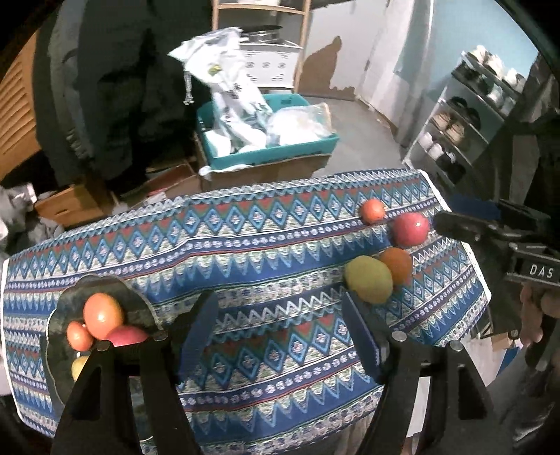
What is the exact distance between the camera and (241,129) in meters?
0.49

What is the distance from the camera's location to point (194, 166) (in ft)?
2.18

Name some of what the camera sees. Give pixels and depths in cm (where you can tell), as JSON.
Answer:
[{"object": "patterned tablecloth", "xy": [245, 245], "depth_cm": 31.5}, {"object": "shoe rack", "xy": [455, 130]}, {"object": "dark bowl", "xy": [92, 281]}]

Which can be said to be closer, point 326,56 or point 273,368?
point 273,368

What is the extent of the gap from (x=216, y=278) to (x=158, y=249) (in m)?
0.11

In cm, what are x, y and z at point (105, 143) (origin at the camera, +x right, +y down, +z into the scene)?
(-39.2, -21.0, 33.3)

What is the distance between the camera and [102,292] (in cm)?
21.9

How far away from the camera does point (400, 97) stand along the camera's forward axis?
1.21 meters

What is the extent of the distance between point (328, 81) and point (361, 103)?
1.245 feet

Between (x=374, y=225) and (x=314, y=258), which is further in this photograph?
(x=374, y=225)

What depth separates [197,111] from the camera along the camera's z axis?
0.49 meters

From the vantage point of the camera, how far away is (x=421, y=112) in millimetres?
1042

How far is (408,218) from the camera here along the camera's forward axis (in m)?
0.34

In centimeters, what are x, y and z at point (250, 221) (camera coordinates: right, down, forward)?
(-4.5, -2.3, 33.6)

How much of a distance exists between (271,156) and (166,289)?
37.4cm

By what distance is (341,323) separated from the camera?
11.28 inches

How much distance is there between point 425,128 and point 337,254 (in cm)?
113.2

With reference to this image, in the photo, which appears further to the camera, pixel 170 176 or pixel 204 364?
pixel 170 176
